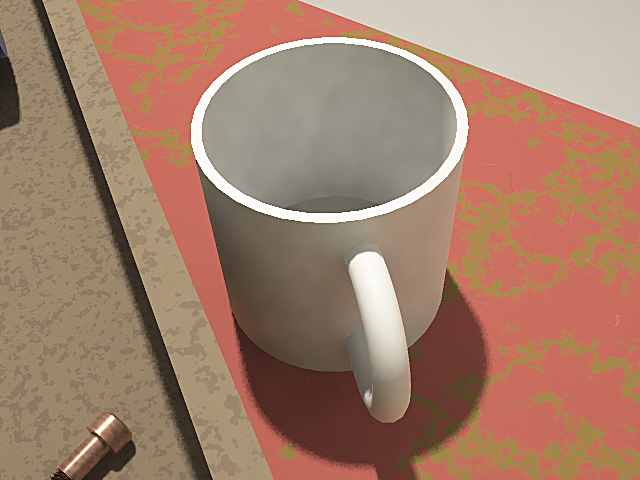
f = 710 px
- which is nearer, pixel (169,469) or the mug at (334,160)
Format: JSON
- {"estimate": "pixel (169,469)"}
- Where along the depth axis is pixel (219,342), counting from the camera? Report lengths in centimetres. Format: JSON
- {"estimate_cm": 24.6}
- How far back from the lens is pixel (145,405)? Report lengths in centimetres. Format: JSON
- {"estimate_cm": 22.9}
- Let me know the depth of pixel (265,174). Report lengths in centimetres. Format: JSON
- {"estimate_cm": 26.0}
- is pixel (234,83) closer than 42 cm to the camera
Format: JSON
- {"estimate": true}
